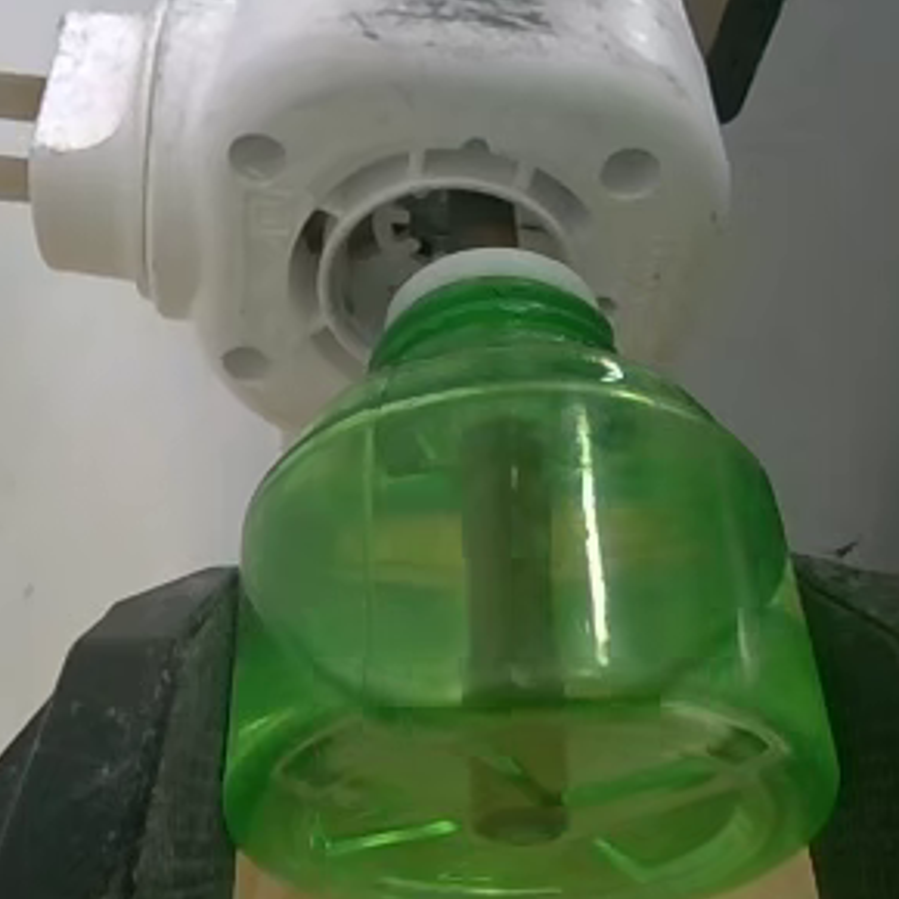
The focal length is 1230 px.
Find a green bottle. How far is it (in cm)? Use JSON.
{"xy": [525, 680], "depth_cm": 7.4}
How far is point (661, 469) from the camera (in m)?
0.083
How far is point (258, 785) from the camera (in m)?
0.083
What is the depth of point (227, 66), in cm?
10.7
